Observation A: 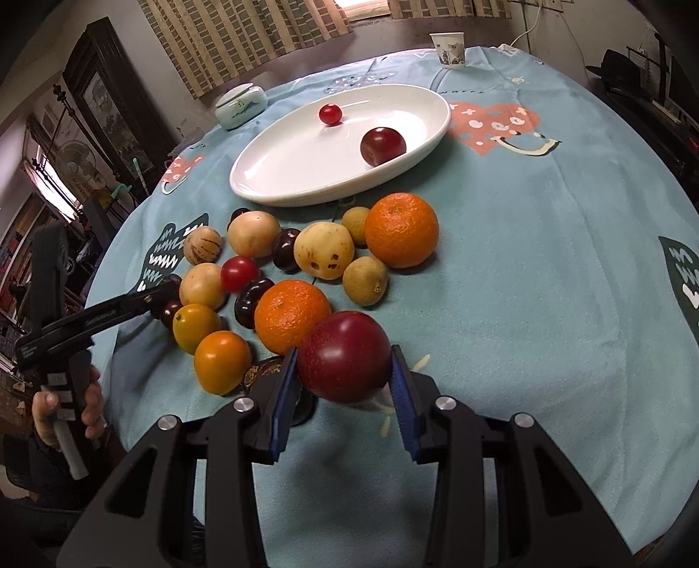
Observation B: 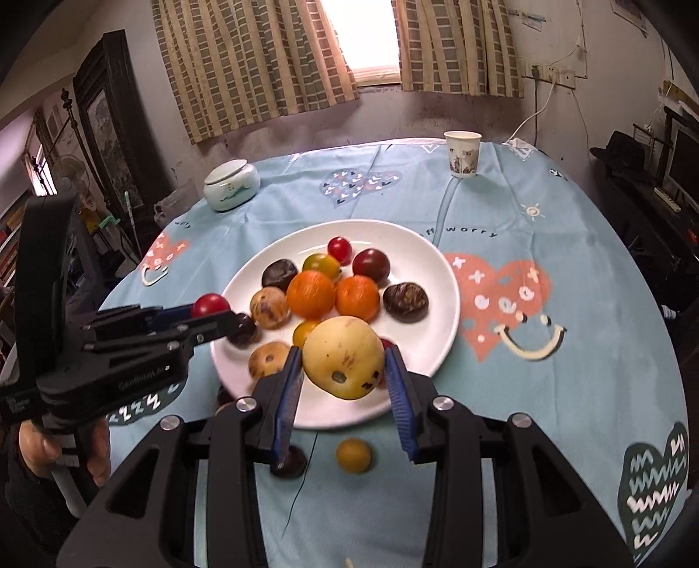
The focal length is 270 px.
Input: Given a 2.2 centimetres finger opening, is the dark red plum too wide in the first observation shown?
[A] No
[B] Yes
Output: B
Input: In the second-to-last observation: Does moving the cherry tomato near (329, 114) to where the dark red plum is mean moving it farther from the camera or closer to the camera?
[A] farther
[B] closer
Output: B
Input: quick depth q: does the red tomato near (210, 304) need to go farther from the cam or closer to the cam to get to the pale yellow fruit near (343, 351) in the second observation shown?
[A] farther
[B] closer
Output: B
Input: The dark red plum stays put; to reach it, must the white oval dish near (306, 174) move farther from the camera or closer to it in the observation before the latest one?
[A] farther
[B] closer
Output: B
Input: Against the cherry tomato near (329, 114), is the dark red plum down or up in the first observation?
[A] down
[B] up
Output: A
